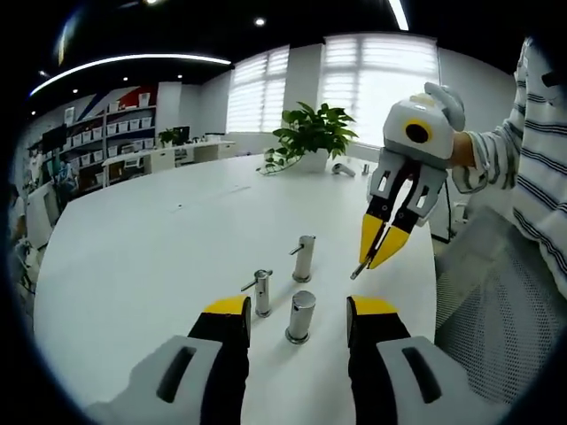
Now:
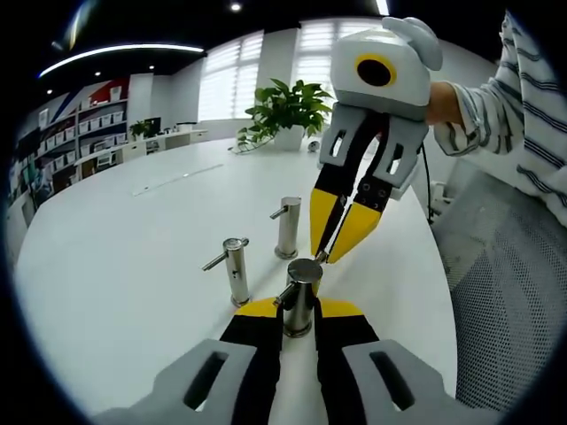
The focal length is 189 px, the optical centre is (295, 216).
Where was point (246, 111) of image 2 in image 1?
[274, 132]
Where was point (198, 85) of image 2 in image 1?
[226, 96]
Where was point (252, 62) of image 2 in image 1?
[278, 76]
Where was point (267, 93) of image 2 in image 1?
[294, 115]
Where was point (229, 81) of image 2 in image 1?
[256, 94]
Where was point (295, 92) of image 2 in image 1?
[320, 115]
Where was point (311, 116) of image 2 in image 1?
[335, 139]
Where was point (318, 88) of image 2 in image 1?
[342, 113]
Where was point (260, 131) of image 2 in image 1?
[287, 153]
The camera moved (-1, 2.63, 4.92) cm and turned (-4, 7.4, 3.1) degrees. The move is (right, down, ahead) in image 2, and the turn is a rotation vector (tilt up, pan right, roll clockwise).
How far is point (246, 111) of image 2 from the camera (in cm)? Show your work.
In image 1: (274, 132)
Lens distortion: too large to triangulate
Estimated depth ≈ 75.8 cm
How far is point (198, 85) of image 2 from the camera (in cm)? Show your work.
In image 1: (226, 96)
Lens distortion: too large to triangulate
Estimated depth ≈ 304.7 cm
